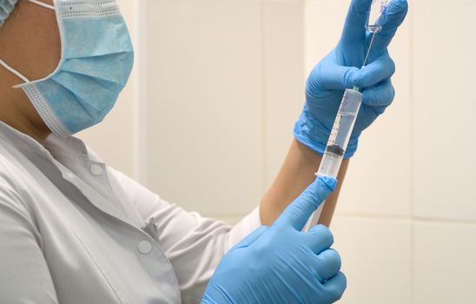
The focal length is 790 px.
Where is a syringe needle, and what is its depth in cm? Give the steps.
Location: (369, 48)
Endpoints: (362, 67), (374, 31)
Size in the image = √((374 - 362)² + (67 - 31)²) = 38 px
Real size ≈ 3.8 cm
Depth = focal length × real size / size in the image = 790 × 3.8 / 38 = 79.0 cm
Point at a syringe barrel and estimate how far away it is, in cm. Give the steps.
Location: (338, 142)
Endpoints: (308, 229), (355, 89)
Size in the image = √((355 - 308)² + (229 - 89)²) = 148 px
Real size ≈ 14.9 cm
Depth = focal length × real size / size in the image = 790 × 14.9 / 148 = 79.5 cm
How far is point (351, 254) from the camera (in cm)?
107.0
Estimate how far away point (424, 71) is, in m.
0.94
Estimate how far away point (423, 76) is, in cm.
94.0
